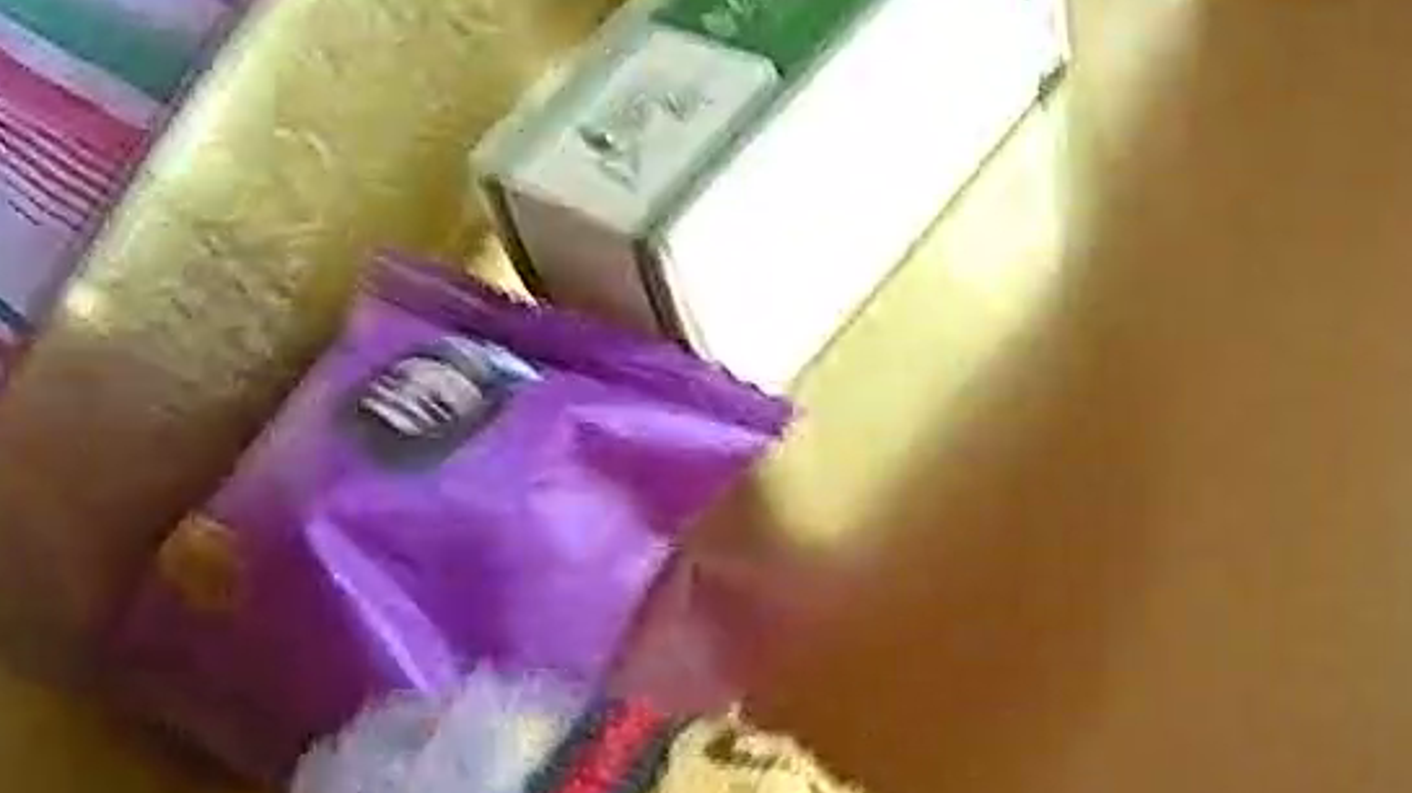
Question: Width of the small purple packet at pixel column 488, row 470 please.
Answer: 56 mm.

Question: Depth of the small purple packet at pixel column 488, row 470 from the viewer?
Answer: 149 mm.

